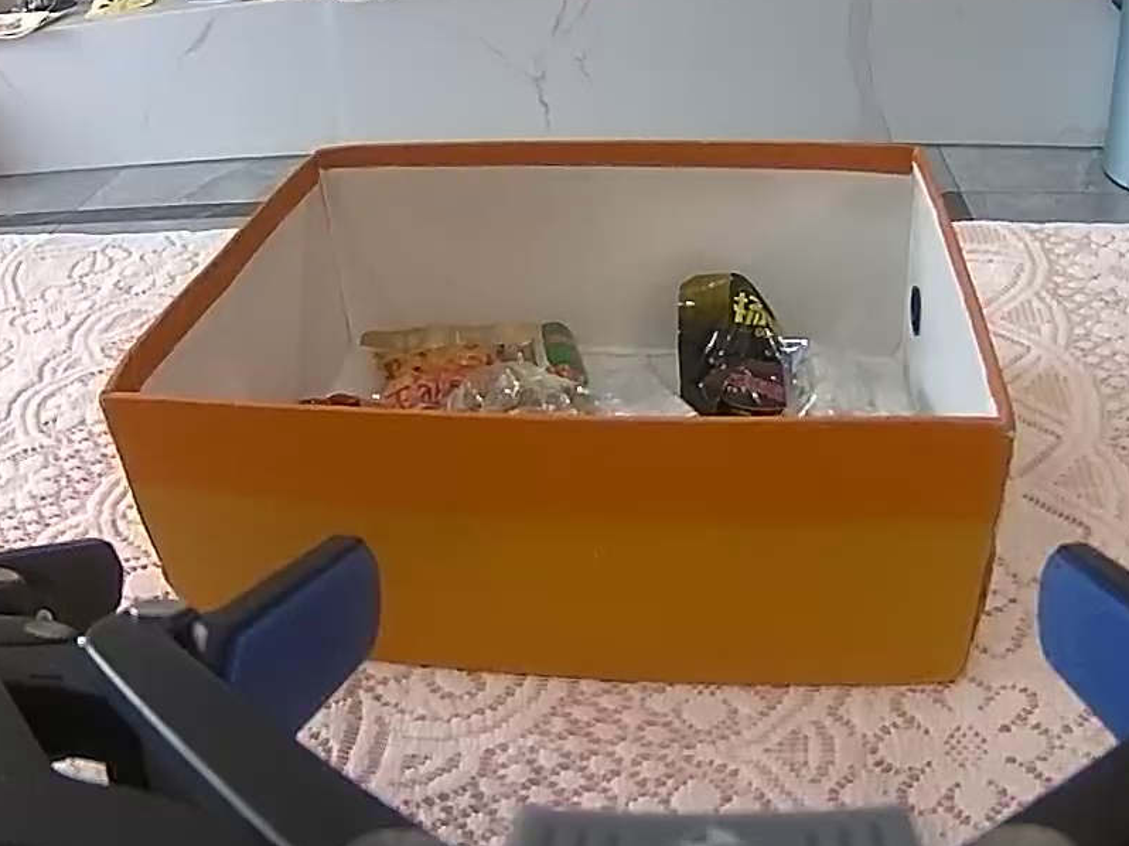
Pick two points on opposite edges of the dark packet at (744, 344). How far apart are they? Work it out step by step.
Real size ≈ 4.7 cm
Edges: (676, 346), (781, 343)
Size in the image = √((781 − 676)² + (346 − 343)²) = 105 px
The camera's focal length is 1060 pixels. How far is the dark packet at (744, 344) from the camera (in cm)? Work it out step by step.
Depth = focal length × real size / size in the image = 1060 × 4.7 / 105 = 47.4 cm
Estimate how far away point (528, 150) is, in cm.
47.8
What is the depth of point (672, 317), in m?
0.515
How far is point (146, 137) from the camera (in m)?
1.814
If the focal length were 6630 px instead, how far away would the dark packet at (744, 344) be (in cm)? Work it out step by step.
Depth = focal length × real size / size in the image = 6630 × 4.7 / 105 = 296.8 cm
